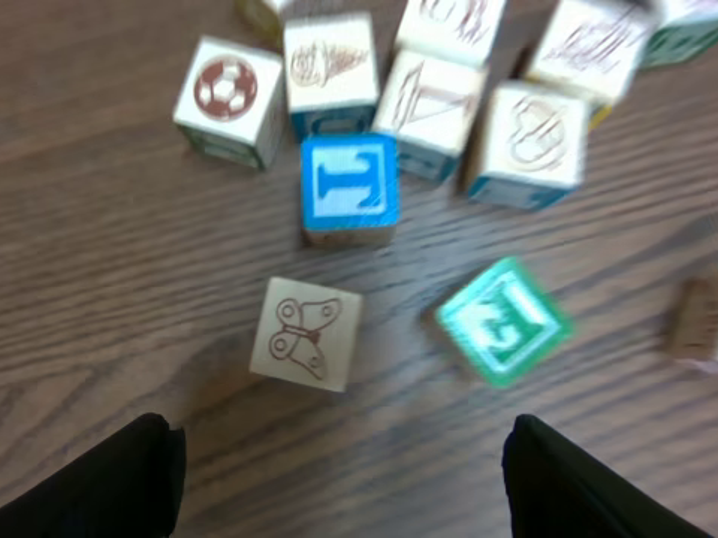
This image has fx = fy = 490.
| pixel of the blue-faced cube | [349, 189] |
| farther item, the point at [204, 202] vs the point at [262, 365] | the point at [204, 202] |
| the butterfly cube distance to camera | 15 cm |
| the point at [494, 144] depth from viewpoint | 15 cm |
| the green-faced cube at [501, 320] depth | 15 cm |
